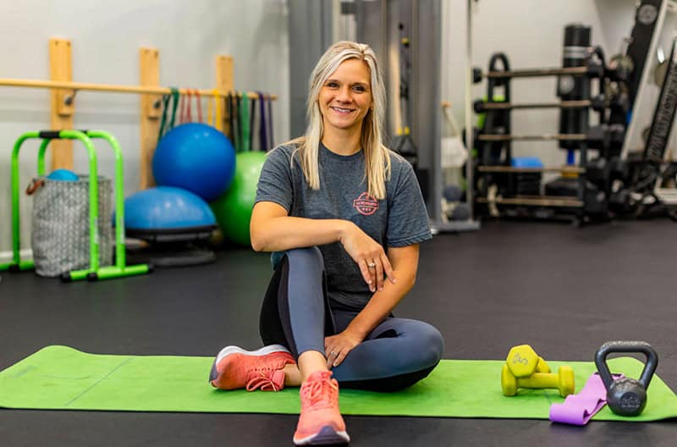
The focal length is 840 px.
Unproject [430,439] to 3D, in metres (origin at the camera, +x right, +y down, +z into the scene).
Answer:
(0.19, 0.45, 1.76)

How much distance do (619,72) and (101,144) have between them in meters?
4.12

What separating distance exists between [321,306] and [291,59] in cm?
430

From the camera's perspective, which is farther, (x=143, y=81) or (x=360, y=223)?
(x=143, y=81)

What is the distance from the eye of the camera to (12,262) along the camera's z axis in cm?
429

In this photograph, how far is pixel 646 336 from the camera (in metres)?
2.79

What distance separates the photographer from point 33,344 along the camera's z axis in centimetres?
268

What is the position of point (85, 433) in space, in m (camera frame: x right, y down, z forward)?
(-0.55, 0.45, 1.81)

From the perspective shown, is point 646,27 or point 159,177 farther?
point 646,27

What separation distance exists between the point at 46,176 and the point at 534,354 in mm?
2973

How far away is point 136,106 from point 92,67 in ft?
1.32

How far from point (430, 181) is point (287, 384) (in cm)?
420

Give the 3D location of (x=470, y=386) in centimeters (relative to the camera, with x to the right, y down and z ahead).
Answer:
(34, 42, 214)

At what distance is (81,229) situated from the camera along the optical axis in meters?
4.14

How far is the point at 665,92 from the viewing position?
7.28m

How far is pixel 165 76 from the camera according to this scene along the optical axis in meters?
5.29

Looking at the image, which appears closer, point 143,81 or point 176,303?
point 176,303

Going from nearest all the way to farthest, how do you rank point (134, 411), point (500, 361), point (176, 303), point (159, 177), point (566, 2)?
point (134, 411) → point (500, 361) → point (176, 303) → point (159, 177) → point (566, 2)

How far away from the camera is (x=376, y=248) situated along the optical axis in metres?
1.84

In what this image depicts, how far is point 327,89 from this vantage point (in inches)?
80.7

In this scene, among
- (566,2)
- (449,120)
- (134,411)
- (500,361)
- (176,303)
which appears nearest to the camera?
(134,411)

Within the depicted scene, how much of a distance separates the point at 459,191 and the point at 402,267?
192 inches

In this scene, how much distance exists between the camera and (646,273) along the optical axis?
424 cm
